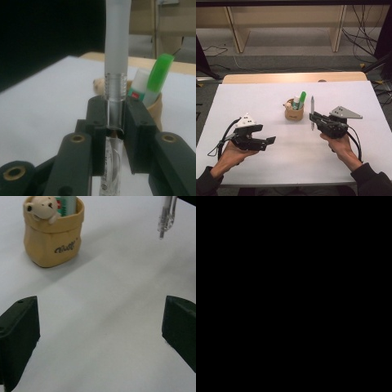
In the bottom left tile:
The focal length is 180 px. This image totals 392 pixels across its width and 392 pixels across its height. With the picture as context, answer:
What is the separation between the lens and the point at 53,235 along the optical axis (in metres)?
0.214

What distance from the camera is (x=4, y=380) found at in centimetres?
6.6

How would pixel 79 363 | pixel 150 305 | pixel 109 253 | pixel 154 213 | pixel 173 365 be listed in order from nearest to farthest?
pixel 79 363
pixel 173 365
pixel 150 305
pixel 109 253
pixel 154 213

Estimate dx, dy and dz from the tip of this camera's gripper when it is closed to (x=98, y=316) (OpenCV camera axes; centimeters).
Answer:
(-0.3, 2.2, 11.2)

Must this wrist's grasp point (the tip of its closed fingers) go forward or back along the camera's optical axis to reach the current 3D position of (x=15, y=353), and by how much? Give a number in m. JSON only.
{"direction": "back", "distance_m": 0.044}

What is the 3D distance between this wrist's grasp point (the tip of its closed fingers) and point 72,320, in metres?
0.110

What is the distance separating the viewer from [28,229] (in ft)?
0.727

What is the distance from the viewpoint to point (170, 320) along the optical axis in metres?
0.096

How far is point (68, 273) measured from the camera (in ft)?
0.846

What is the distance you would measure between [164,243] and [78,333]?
25.8 centimetres

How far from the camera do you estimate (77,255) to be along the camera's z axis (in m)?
0.284

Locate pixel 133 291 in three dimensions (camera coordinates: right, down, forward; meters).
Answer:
(0.051, -0.003, 0.261)

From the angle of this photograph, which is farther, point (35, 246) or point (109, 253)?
point (109, 253)

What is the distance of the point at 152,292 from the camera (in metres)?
0.268

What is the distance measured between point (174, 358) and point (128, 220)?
28.6 cm

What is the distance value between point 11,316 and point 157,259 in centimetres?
29.2

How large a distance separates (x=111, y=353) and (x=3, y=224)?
279 millimetres

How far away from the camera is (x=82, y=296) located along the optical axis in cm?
23.9

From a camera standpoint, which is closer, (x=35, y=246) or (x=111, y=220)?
(x=35, y=246)

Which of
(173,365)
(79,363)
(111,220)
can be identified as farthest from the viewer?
(111,220)

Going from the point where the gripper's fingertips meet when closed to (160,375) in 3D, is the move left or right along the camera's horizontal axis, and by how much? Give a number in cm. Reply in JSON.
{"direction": "right", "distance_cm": 6.5}

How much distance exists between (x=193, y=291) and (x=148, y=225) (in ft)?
0.571

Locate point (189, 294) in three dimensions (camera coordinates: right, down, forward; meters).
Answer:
(0.141, 0.001, 0.282)

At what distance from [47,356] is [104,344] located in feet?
0.212

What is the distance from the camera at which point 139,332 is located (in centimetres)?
22.3

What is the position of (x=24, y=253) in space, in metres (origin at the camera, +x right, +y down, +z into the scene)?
(-0.113, -0.062, 0.265)

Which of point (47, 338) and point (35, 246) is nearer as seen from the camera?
point (47, 338)
